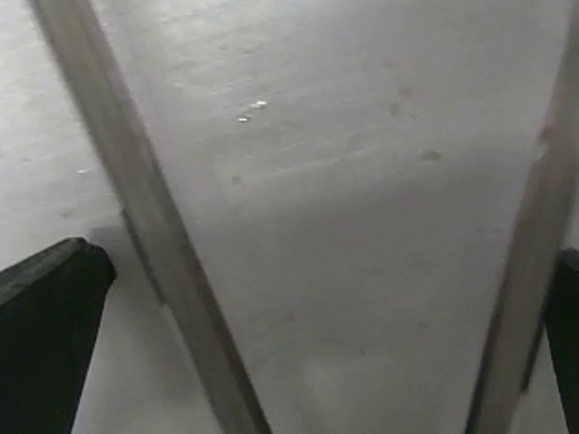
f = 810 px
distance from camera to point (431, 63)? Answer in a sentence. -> The distance from the camera to point (431, 63) is 141 mm.
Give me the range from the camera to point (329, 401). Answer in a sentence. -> The camera depth at point (329, 401) is 161 mm.
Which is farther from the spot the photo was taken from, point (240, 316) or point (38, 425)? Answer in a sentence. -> Looking at point (240, 316) and point (38, 425), the one further back is point (240, 316).
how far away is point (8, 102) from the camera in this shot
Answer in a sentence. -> The z-distance from the camera to point (8, 102) is 149 mm.
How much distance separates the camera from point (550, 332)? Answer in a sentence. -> The camera depth at point (550, 332) is 141 mm.
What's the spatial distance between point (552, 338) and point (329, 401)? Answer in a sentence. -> Between point (552, 338) and point (329, 401), the distance is 46 mm.
